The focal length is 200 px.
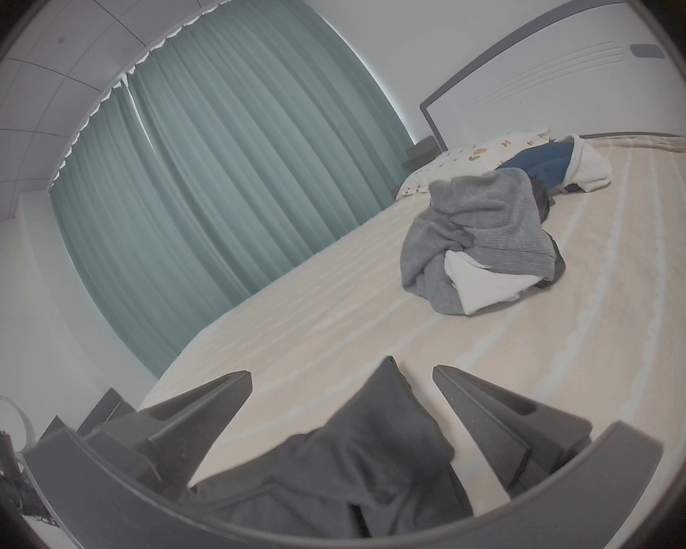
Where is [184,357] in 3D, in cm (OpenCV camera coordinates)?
(-79.7, 41.9, 78.5)

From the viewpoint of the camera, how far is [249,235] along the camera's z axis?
1296mm

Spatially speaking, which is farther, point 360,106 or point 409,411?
point 360,106

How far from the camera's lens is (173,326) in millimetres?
1386

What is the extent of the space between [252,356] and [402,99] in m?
1.646

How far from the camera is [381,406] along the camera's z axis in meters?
0.145

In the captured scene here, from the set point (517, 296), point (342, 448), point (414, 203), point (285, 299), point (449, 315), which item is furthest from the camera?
point (414, 203)

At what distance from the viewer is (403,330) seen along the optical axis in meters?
0.250

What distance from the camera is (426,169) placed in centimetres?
85.9

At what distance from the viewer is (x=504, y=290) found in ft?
0.564

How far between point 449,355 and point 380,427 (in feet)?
0.334

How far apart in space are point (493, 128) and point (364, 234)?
0.797 m

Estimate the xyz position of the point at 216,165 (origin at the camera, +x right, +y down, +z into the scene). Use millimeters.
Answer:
(-871, -756, 1118)

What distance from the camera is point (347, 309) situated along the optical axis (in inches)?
14.80

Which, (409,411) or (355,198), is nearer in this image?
(409,411)

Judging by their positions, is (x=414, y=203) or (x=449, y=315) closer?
(x=449, y=315)

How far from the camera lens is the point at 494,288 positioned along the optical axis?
18.1 centimetres

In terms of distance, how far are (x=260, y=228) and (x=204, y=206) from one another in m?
0.452

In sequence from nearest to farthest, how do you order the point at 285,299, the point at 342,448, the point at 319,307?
the point at 342,448, the point at 319,307, the point at 285,299

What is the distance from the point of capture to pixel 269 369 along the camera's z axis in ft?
1.082

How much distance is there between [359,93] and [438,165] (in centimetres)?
97.5

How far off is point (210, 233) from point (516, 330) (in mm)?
1604

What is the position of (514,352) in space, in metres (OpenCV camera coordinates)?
(0.157, 0.071, 0.140)
